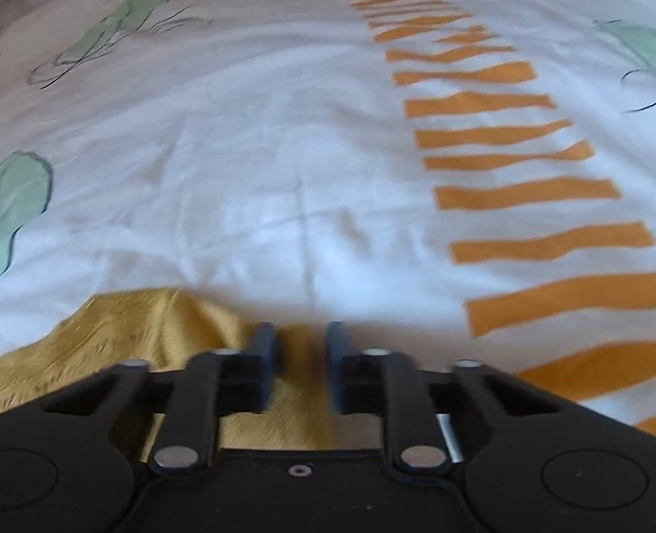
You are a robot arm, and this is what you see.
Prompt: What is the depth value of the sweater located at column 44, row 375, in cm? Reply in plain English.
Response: The camera is separated from the sweater located at column 44, row 375 by 15.6 cm.

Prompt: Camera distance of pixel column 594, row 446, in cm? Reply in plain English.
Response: Seen from the camera, pixel column 594, row 446 lies at a depth of 5.5 cm.

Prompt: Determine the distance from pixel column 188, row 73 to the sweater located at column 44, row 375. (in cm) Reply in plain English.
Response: The direct distance between pixel column 188, row 73 and the sweater located at column 44, row 375 works out to 27.8 cm.

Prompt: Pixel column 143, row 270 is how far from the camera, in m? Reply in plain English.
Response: The estimated depth of pixel column 143, row 270 from the camera is 0.190 m.

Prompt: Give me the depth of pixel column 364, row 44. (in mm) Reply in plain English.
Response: In this image, the depth of pixel column 364, row 44 is roughly 284 mm.

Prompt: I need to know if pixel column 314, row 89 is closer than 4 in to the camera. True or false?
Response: False.

